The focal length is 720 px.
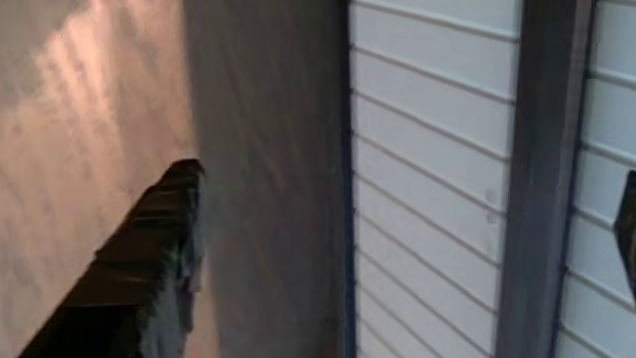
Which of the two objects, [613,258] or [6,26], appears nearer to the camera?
[613,258]

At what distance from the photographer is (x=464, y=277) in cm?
28.6

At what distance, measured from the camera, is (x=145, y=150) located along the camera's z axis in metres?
0.437

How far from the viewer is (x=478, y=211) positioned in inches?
10.58

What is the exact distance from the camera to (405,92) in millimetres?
305

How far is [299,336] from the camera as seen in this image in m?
0.532

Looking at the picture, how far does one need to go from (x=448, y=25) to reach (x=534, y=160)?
7.3 centimetres

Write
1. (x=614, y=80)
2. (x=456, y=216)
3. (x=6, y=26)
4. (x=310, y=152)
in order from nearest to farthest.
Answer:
1. (x=614, y=80)
2. (x=456, y=216)
3. (x=6, y=26)
4. (x=310, y=152)

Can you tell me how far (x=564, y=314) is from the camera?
23.0 cm

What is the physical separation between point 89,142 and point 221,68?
89 millimetres

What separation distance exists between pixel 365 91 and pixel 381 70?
2.2 cm

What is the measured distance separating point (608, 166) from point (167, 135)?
295mm

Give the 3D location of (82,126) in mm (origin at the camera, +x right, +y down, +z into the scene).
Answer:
(-133, -29, 418)

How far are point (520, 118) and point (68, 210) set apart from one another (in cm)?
29.7

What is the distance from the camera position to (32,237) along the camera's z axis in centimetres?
42.4

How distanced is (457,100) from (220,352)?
0.305 metres

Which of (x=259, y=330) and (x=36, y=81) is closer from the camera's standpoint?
(x=36, y=81)

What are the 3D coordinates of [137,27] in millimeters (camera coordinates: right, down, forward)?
(-100, -84, 414)

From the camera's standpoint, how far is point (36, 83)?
401 millimetres

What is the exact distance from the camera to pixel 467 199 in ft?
0.898

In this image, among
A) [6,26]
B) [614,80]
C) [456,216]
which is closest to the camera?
[614,80]

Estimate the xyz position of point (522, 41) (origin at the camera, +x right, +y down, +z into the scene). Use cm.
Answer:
(6.0, -4.0, 21.1)

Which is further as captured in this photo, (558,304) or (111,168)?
(111,168)
